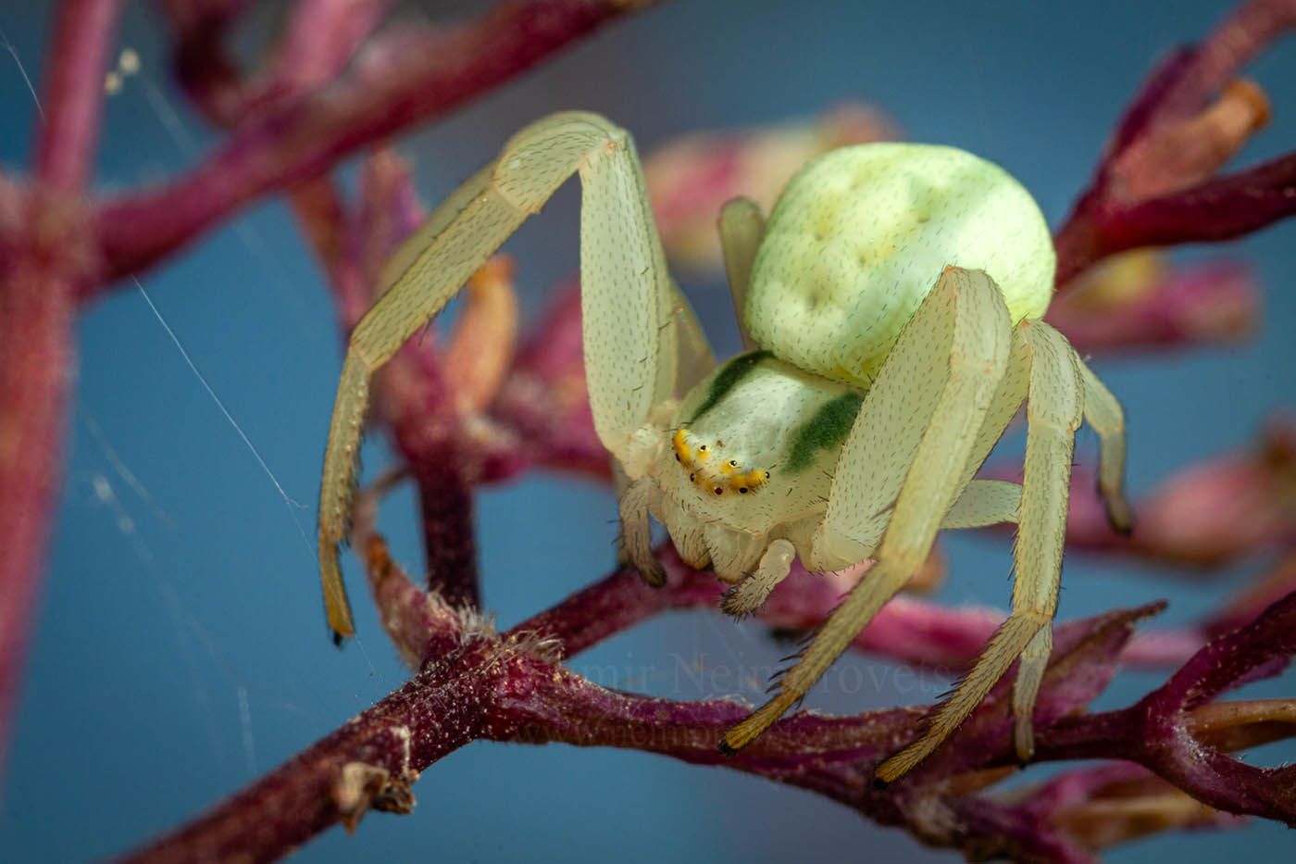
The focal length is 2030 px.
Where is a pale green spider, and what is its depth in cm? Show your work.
Position in the image: (818, 385)
Edge pixels: (391, 262), (1116, 482)
Size in the image = √((1116 - 391)² + (482 - 262)²) = 758 px
Real size ≈ 1.1 cm
Distance = focal length × real size / size in the image = 2030 × 1.1 / 758 = 2.9 cm
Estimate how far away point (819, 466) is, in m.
0.028
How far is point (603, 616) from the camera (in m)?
0.028
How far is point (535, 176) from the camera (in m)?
0.029
